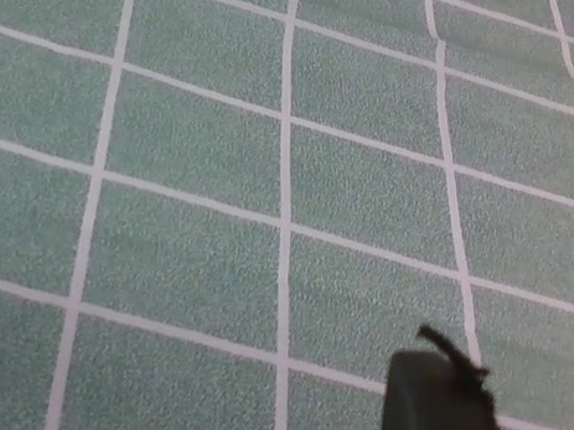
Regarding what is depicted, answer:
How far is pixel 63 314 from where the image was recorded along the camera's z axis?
23.8cm

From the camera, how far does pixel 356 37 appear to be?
1.131 feet

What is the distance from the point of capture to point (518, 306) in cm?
29.9

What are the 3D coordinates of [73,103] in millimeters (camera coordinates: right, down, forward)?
(-54, -28, 278)

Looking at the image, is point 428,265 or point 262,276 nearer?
point 262,276

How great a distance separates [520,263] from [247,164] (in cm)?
7.8

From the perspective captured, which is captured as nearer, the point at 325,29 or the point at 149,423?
the point at 149,423

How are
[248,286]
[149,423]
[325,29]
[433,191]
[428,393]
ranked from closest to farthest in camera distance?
[428,393] → [149,423] → [248,286] → [433,191] → [325,29]

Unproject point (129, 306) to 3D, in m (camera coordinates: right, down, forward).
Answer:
(-0.035, 0.020, 0.247)

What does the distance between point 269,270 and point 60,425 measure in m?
0.070

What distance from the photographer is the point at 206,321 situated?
0.829ft

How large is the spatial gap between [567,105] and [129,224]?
16.6cm

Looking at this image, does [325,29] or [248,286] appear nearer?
[248,286]

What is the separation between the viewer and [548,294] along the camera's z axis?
12.04 inches

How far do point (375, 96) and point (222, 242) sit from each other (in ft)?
0.275

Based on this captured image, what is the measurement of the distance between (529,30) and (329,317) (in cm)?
16.3

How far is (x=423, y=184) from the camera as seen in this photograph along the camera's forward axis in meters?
0.314

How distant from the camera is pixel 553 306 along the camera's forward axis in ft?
0.997

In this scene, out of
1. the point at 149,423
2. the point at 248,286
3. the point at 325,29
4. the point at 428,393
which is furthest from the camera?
the point at 325,29

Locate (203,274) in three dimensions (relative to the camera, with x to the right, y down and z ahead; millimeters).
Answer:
(-19, 14, 261)

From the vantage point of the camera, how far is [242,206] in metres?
0.280

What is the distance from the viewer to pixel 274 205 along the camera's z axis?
28.5 cm

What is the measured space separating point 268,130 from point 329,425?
0.287ft
